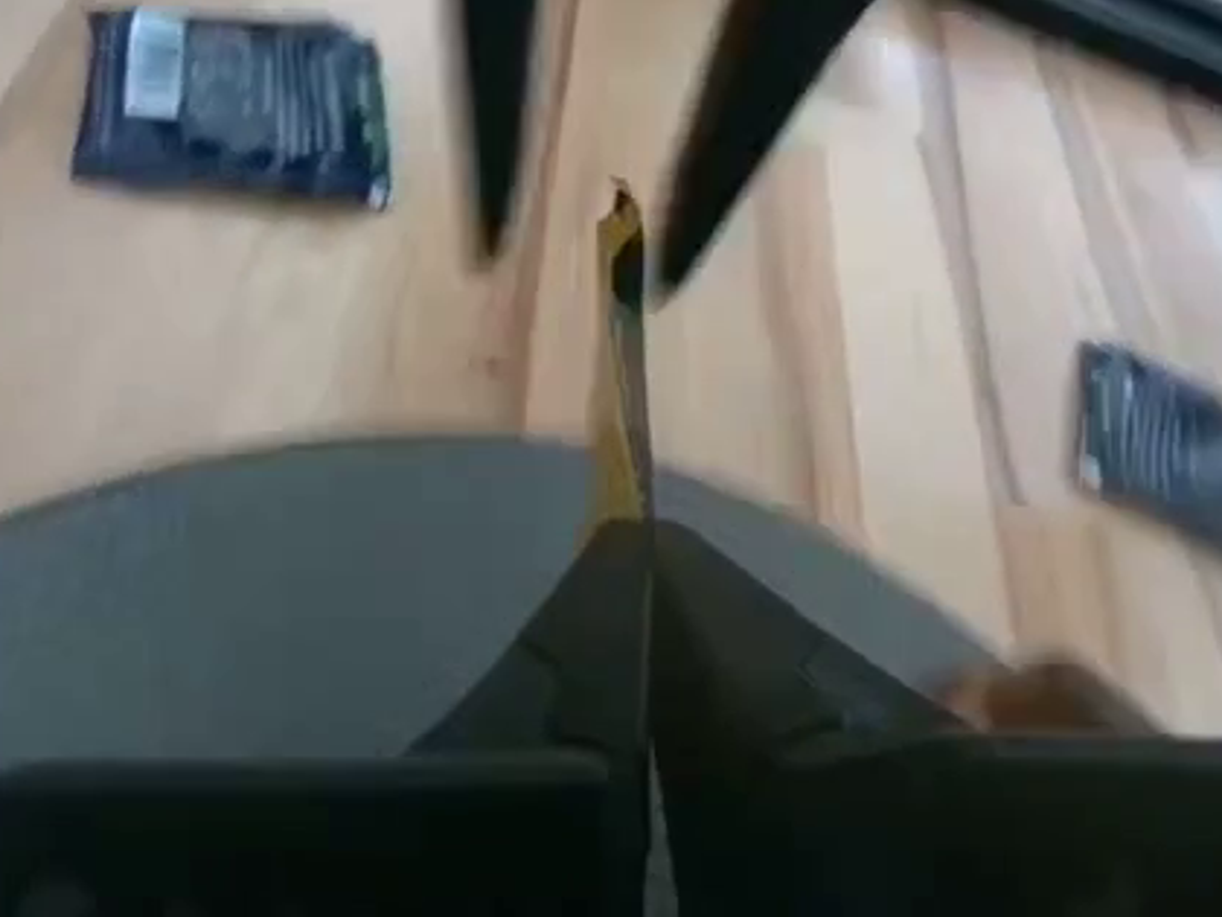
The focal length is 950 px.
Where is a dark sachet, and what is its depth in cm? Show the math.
Location: (234, 103)
Edge pixels: (85, 89), (384, 118)
Size in pixels = sqrt((384 - 85)^2 + (118 - 89)^2) = 300 px
Actual size ≈ 7.2 cm
Distance from the camera = focal length * actual size / size in pixels = 950 * 7.2 / 300 = 22.8 cm
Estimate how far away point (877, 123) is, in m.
0.343
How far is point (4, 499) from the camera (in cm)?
17.7
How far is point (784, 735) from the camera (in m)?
0.061
